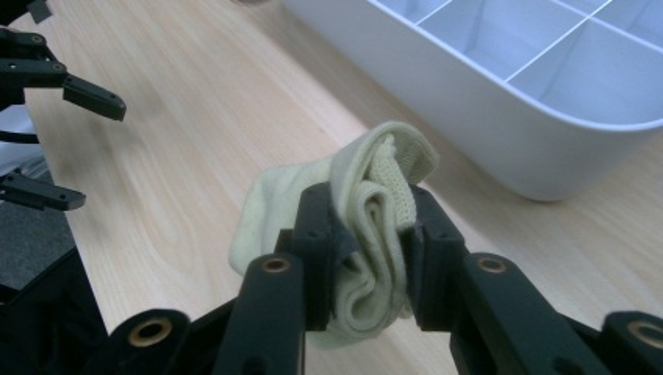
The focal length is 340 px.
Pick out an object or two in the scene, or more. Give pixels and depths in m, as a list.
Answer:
- folded pale-yellow sock (360, 235): 0.084 m
- white tray (502, 110): 0.141 m

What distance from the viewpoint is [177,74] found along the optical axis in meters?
0.303

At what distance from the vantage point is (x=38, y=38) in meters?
0.238

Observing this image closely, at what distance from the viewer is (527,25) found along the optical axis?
198mm

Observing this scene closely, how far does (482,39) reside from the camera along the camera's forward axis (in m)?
0.233

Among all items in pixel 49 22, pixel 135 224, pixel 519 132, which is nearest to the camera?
pixel 519 132

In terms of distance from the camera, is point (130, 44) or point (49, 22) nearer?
point (130, 44)

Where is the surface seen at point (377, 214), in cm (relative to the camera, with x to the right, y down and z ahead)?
(1.2, 0.7, 8.7)

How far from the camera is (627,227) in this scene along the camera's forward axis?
0.179 meters

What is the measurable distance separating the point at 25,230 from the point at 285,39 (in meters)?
1.243

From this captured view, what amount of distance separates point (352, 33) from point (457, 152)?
10.1cm

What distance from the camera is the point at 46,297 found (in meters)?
0.343

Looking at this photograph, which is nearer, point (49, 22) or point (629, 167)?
point (629, 167)

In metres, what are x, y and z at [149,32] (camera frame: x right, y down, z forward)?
(-0.182, -0.156, 0.338)

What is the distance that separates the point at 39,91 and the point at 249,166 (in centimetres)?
25.6

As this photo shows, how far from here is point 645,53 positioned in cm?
15.6

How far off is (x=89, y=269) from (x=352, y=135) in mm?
206

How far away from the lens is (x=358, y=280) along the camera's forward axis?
81 millimetres
